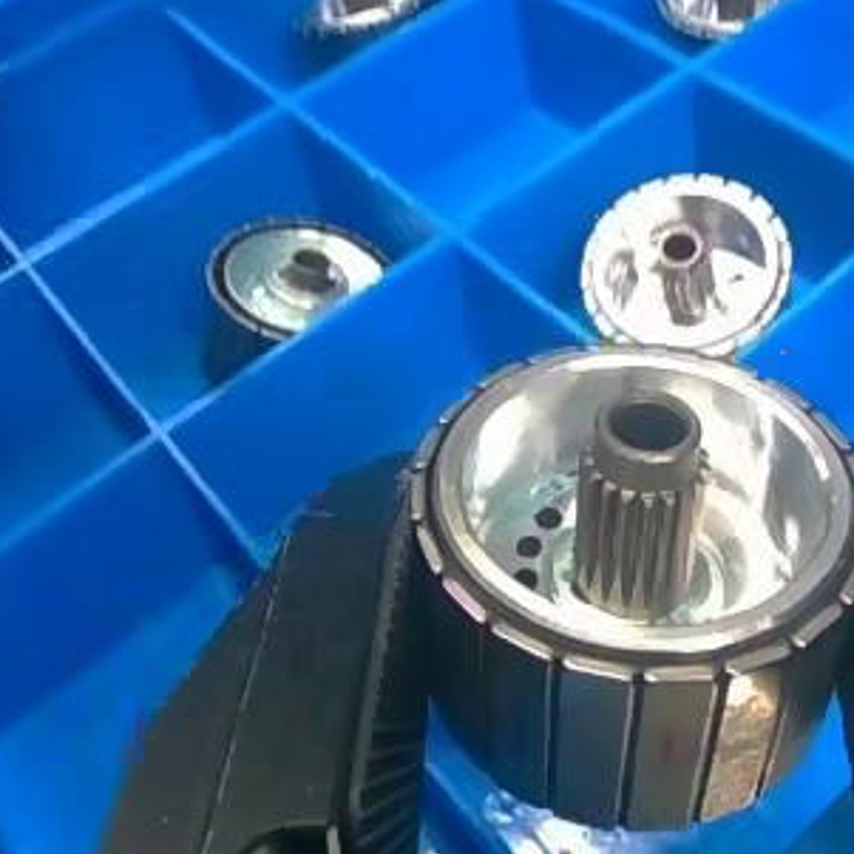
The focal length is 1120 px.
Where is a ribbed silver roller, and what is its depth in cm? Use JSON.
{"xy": [636, 665], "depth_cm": 7.3}
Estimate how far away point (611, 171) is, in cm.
20.2
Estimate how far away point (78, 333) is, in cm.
18.4
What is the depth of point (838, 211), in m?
0.192
